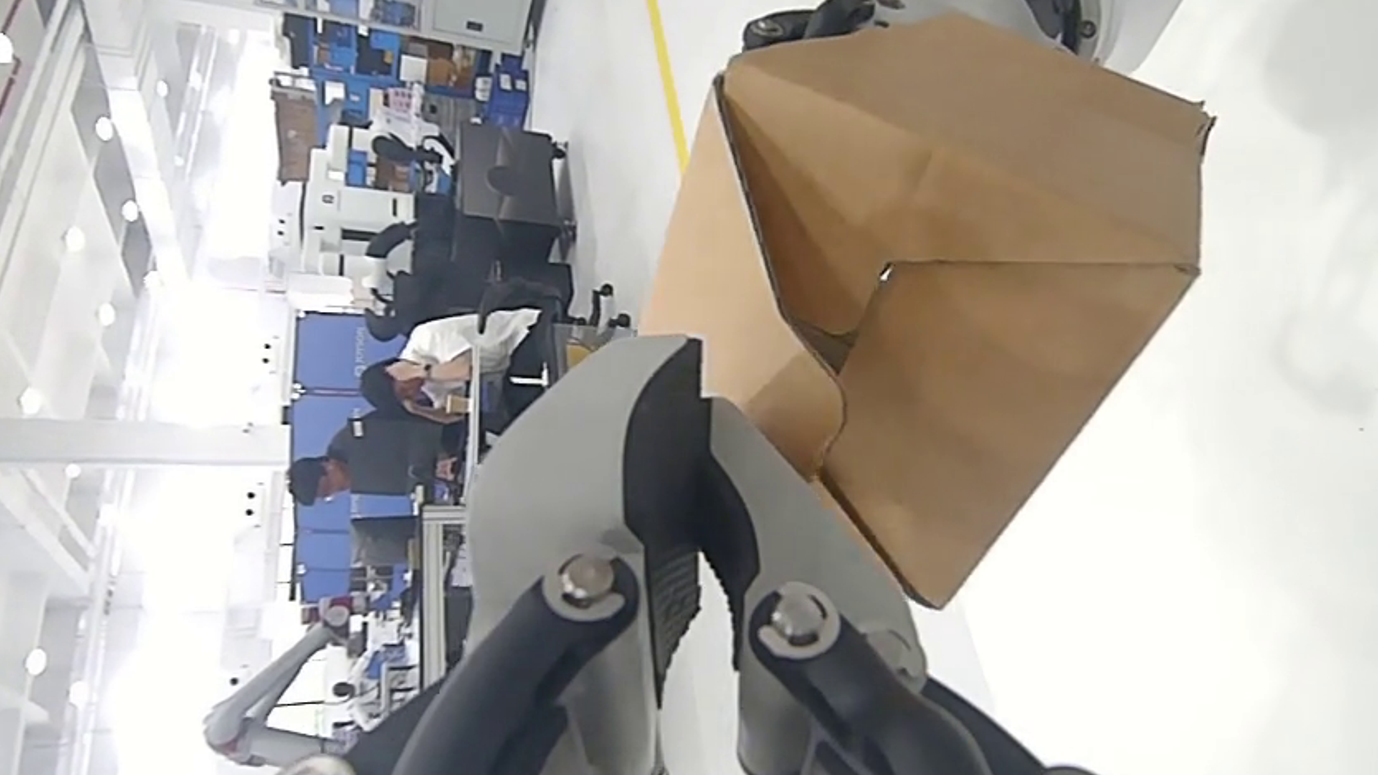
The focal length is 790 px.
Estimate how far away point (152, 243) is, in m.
6.843
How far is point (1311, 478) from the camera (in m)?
0.424
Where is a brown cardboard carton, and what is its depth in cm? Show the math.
Location: (926, 237)
Edge pixels: (712, 92), (1107, 391)
Size in pixels = √((1107 - 712)² + (391 - 92)²) = 495 px
True size ≈ 8.6 cm
Distance from the camera = focal length · true size / size in pixels = 790 · 8.6 / 495 = 13.7 cm
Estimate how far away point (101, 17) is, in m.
6.145
